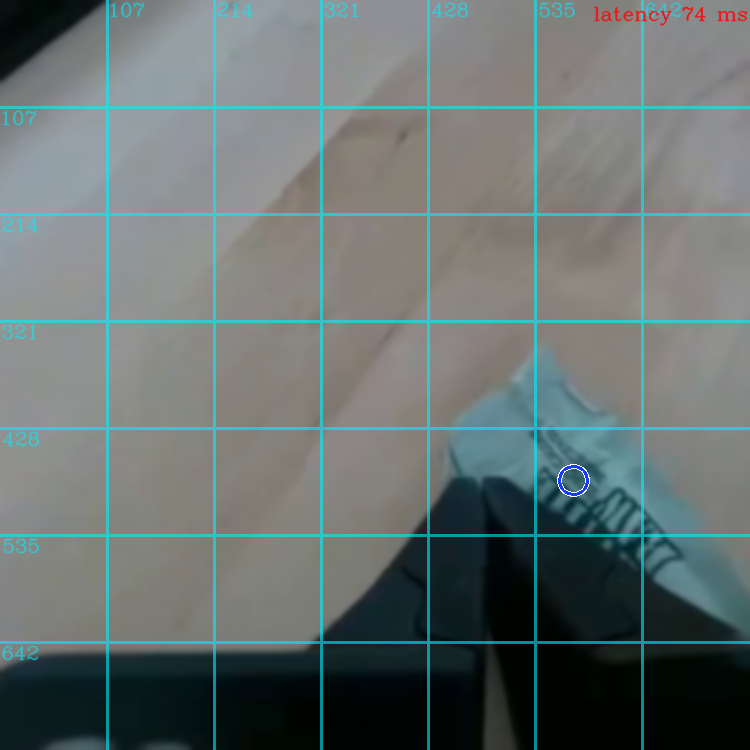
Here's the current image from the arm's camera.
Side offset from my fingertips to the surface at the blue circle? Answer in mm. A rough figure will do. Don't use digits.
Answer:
right: fifteen millimetres
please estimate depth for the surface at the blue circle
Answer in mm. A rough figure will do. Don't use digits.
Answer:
one hundred four millimetres
